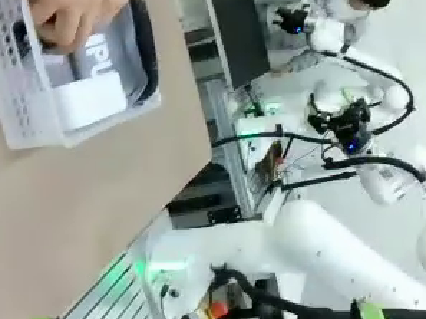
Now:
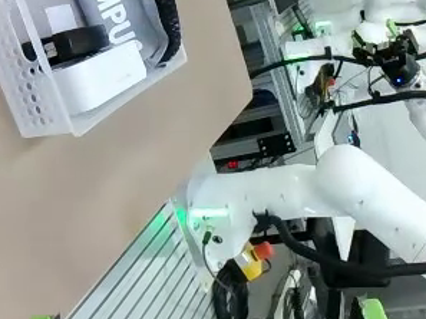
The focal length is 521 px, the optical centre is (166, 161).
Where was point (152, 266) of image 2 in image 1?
[111, 313]
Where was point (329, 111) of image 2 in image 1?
[277, 188]
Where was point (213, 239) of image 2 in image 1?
[169, 292]
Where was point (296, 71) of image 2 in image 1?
[247, 146]
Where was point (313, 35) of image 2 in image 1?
[264, 114]
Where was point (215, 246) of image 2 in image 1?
[172, 300]
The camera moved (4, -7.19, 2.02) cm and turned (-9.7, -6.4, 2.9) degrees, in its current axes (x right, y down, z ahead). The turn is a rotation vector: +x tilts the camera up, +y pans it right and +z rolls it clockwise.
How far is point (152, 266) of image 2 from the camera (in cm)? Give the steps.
In image 1: (111, 313)
Lens distortion: too large to triangulate
Depth ≈ 94.5 cm
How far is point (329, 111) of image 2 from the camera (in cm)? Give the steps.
In image 1: (277, 188)
Lens distortion: too large to triangulate
Depth ≈ 230.3 cm
